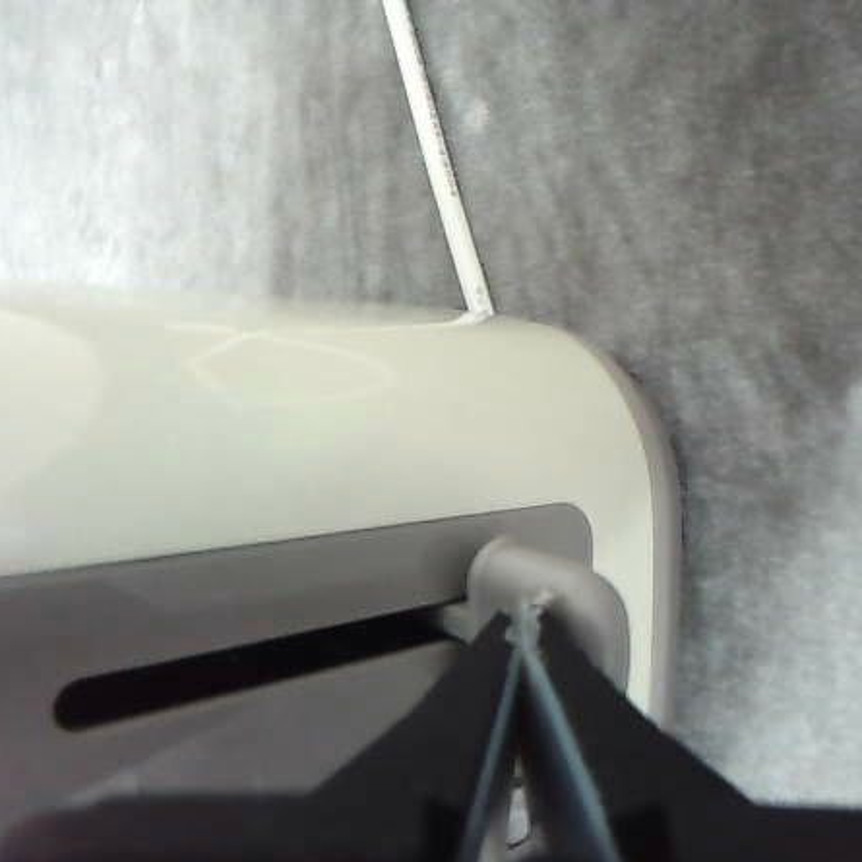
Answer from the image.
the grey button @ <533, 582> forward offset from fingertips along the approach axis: 0.021 metres
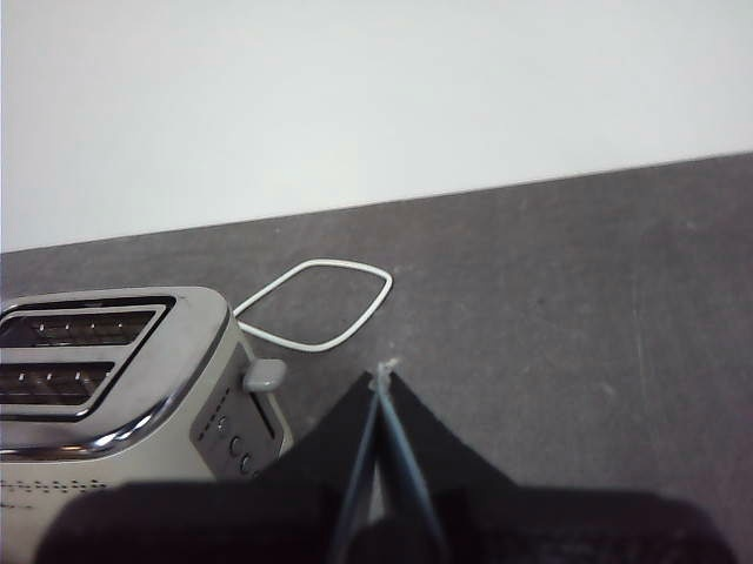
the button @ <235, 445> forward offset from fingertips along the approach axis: 0.189 metres
